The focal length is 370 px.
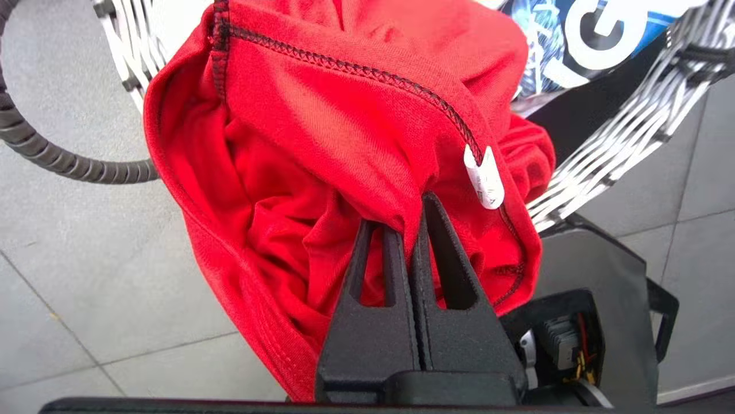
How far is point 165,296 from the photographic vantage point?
691 mm

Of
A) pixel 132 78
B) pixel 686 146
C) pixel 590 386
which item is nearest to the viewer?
pixel 132 78

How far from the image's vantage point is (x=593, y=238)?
415 millimetres

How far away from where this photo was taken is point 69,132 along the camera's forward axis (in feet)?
1.74

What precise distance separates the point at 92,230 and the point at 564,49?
2.298ft

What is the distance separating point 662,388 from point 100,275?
138.8 centimetres

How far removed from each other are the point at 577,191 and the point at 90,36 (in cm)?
58.0

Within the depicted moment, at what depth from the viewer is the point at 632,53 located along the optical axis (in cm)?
22.1

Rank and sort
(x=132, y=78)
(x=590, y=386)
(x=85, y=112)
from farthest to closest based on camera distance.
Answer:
1. (x=85, y=112)
2. (x=590, y=386)
3. (x=132, y=78)

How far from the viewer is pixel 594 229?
41.3cm

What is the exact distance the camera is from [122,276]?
66.1 cm

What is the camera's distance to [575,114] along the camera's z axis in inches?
10.25

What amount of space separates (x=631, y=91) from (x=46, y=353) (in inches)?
39.35

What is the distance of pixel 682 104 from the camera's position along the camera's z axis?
23.8 centimetres

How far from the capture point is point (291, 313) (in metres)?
0.13

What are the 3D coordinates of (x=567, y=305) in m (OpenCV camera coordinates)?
(0.251, 0.119, 0.463)

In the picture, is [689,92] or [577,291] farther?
[577,291]

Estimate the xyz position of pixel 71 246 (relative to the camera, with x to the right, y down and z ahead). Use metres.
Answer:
(-0.490, 0.062, 0.623)

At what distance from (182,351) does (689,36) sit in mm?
875

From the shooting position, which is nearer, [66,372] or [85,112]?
[85,112]

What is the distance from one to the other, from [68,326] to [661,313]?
100.2cm

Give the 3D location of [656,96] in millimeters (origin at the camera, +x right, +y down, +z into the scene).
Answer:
(198, -77, 253)
